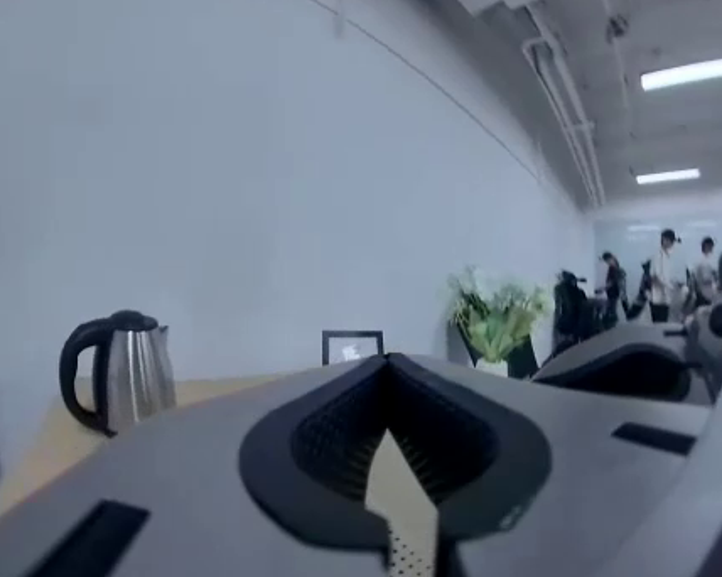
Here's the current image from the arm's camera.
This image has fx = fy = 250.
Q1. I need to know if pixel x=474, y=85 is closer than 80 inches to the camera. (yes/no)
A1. yes

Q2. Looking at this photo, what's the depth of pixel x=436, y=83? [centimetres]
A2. 101.4 centimetres or so.

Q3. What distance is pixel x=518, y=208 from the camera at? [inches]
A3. Somewhere near 63.7 inches.

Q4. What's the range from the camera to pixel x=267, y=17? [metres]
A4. I'd estimate 0.528 metres.

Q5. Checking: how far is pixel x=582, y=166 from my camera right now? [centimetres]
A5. I'd say 215.5 centimetres.

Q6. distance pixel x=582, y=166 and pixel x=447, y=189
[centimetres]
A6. roughly 261.0 centimetres

